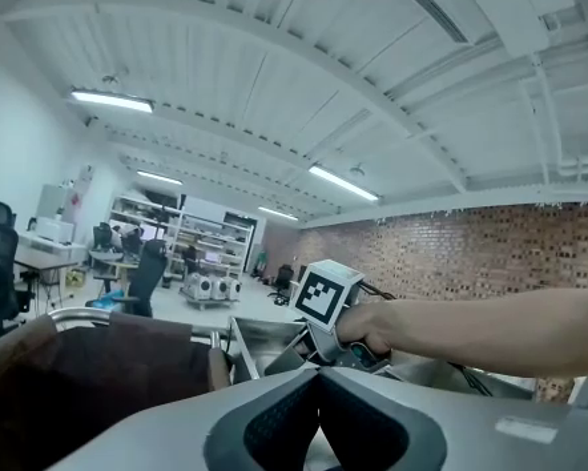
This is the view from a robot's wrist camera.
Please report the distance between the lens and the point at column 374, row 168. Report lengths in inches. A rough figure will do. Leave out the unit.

111

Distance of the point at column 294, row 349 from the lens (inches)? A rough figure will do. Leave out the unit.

10

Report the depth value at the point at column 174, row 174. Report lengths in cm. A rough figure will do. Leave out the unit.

424

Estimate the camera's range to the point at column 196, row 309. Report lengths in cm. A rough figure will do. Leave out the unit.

318

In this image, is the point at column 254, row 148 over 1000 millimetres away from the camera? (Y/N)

Y

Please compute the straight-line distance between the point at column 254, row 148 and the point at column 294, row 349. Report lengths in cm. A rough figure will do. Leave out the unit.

302

